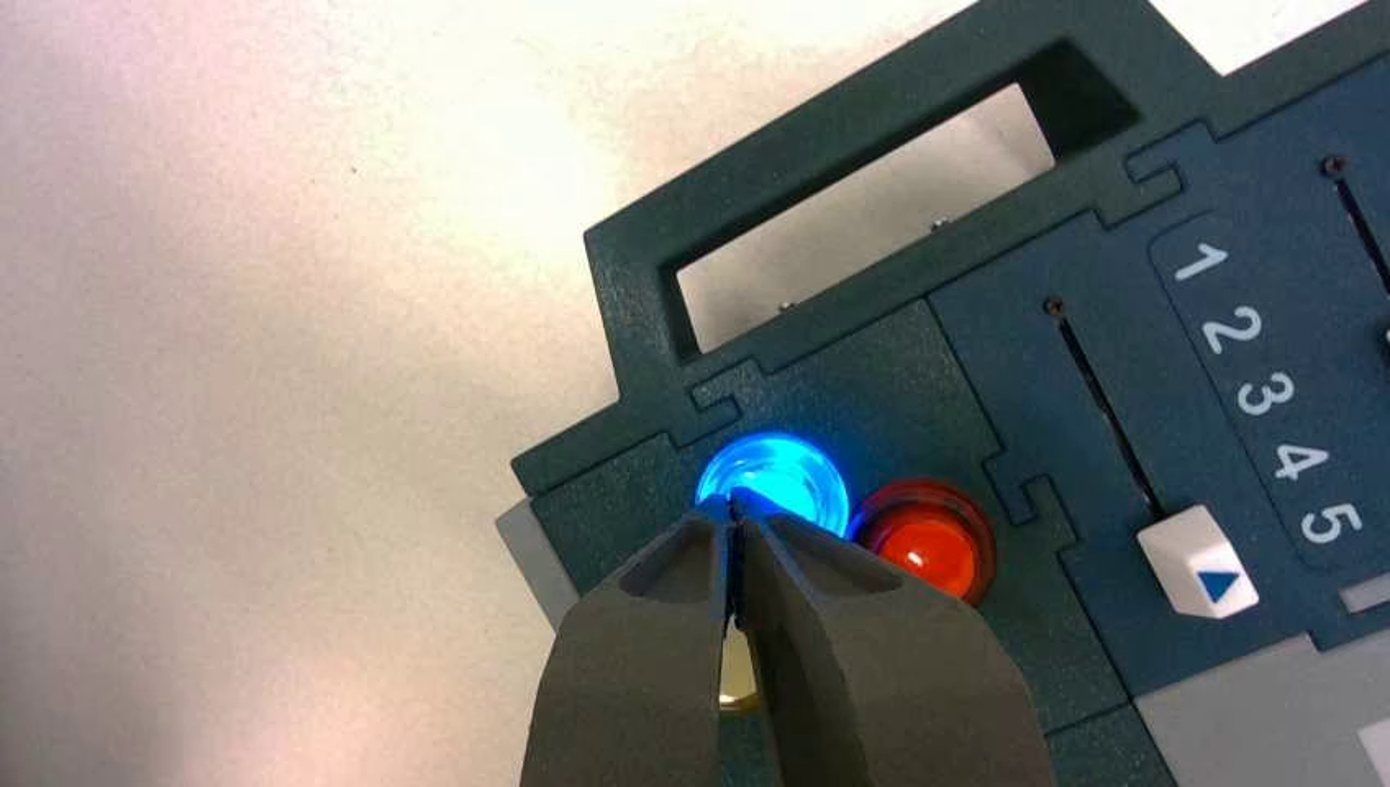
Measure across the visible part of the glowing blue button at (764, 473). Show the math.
Real size ≈ 3.0 cm
Edges: (709, 461), (848, 493)
Size in pixels = √((848 - 709)² + (493 - 461)²) = 143 px
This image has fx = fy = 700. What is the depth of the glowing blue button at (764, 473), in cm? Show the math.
Distance = focal length · real size / size in pixels = 700 · 3.0 / 143 = 14.7 cm
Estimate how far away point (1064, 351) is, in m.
0.143
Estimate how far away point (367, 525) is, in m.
0.263
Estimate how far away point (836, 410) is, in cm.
15.0
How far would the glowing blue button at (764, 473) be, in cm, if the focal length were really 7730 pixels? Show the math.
Distance = focal length · real size / size in pixels = 7730 · 3.0 / 143 = 162.2 cm
